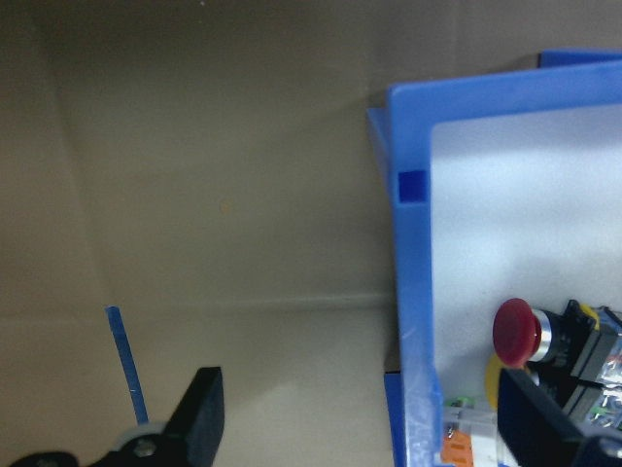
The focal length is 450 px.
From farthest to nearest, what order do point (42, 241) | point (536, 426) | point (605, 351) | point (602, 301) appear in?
point (42, 241), point (602, 301), point (605, 351), point (536, 426)

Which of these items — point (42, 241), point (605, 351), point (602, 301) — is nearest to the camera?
point (605, 351)

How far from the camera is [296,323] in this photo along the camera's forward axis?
31.4 centimetres

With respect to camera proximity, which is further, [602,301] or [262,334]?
[262,334]

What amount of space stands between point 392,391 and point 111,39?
0.286 meters

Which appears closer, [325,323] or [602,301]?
[602,301]

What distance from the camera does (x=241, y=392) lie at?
339 mm

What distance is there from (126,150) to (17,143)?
0.069 meters

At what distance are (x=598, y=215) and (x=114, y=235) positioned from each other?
0.293 meters

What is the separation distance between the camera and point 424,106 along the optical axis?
0.124 metres

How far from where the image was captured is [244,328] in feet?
1.042

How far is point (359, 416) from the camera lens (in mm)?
341

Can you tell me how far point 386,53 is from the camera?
24.7 cm

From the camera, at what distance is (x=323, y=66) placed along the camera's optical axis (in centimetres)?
25.1

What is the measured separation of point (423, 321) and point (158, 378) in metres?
0.256

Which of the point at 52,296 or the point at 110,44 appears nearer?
the point at 110,44

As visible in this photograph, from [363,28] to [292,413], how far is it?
0.270m

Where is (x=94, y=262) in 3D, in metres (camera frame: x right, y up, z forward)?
(-0.150, -0.019, 0.306)

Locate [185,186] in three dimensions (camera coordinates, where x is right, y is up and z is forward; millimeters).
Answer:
(-81, 30, 282)

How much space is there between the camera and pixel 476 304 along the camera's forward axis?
0.271m

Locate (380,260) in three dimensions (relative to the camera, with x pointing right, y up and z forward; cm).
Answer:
(4.3, -1.7, 29.3)

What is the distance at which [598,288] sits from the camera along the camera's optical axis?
262 mm

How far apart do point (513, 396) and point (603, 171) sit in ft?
0.553
